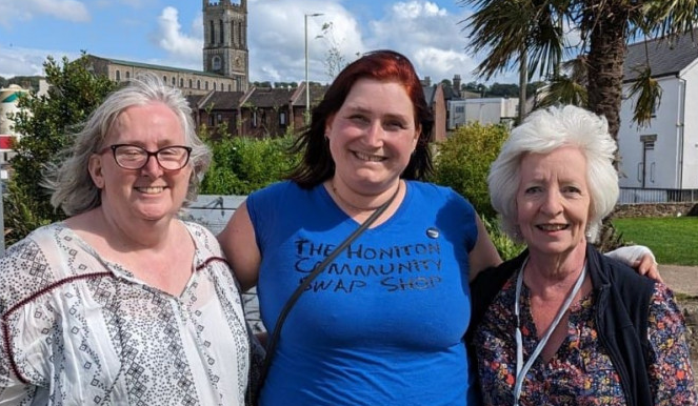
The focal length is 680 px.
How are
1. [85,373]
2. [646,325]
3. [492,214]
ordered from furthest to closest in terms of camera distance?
[492,214]
[646,325]
[85,373]

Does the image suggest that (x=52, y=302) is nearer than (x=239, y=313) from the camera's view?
Yes

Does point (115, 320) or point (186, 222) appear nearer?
point (115, 320)

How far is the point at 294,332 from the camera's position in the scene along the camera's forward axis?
222cm

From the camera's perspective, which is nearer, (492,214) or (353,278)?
(353,278)

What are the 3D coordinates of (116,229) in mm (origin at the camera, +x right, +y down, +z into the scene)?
(-686, 79, 2016)

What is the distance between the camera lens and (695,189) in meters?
28.7

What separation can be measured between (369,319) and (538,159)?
2.51ft

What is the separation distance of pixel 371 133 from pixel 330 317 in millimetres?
622

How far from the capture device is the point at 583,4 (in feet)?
25.0

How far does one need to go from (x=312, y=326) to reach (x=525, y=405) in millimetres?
723

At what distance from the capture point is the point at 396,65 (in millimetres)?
2331

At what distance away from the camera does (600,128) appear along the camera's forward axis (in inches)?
89.8

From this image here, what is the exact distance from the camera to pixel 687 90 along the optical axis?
28753 mm

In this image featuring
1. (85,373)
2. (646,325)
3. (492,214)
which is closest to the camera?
(85,373)

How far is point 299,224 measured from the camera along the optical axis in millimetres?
2368

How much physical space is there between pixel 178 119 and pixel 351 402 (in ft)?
3.40

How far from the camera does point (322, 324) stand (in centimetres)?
216

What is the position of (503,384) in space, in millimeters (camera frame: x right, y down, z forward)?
(504, 592, 2233)

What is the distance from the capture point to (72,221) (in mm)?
2013

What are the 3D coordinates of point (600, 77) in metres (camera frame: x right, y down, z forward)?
(2.86, -1.43, 7.80)

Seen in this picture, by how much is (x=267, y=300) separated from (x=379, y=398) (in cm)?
49

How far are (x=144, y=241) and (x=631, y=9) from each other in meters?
7.03
